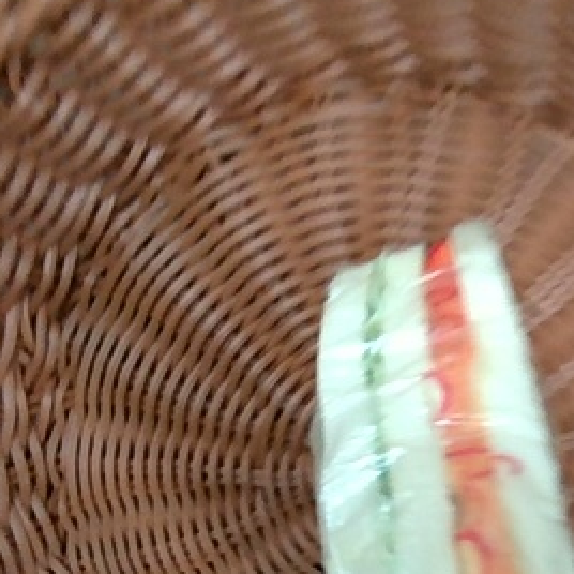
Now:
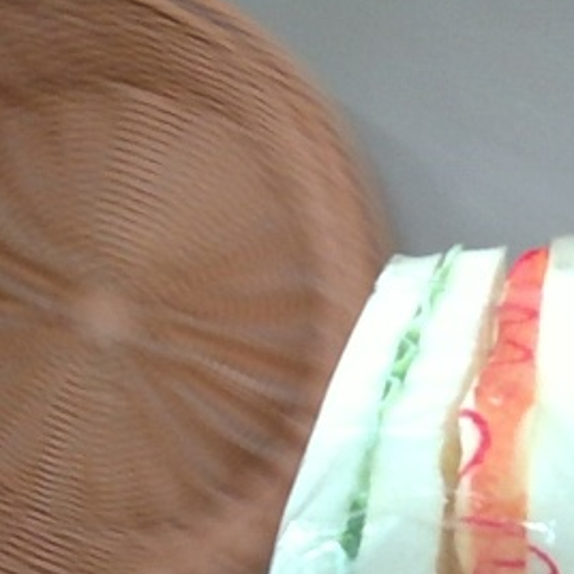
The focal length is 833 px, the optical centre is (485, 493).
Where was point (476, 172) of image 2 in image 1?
out of view
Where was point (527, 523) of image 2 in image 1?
moved
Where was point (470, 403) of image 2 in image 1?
moved
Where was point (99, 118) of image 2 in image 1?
[503, 160]
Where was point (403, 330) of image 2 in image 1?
moved
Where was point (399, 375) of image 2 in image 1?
moved
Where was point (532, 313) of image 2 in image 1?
moved
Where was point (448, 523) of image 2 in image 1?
moved
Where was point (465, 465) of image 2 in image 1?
moved
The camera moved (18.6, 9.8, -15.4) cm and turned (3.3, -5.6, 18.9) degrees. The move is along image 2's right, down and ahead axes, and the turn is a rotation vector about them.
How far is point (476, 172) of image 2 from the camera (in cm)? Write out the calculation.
Same point in image 1: out of view, so can't triangulate
Depth by eye: about 39.0 cm
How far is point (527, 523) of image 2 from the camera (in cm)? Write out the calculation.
Same point in image 1: it moved, so can't triangulate
Depth by eye: about 12.3 cm
